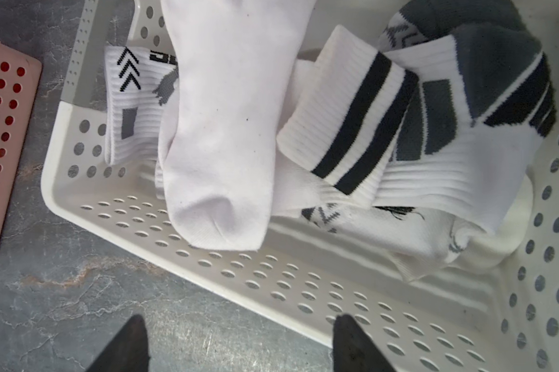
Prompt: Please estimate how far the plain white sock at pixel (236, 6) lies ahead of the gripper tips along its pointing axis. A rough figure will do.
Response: 14 cm

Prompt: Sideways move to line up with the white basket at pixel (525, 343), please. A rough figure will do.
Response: 14 cm right

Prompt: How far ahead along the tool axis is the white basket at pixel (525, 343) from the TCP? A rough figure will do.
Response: 4 cm

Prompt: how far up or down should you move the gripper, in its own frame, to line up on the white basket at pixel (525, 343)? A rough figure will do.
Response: 7 cm down

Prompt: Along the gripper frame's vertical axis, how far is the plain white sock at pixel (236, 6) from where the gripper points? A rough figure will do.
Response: 7 cm up

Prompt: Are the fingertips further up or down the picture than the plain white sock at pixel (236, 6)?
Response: down

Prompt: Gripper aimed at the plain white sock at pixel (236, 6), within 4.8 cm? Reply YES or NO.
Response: NO

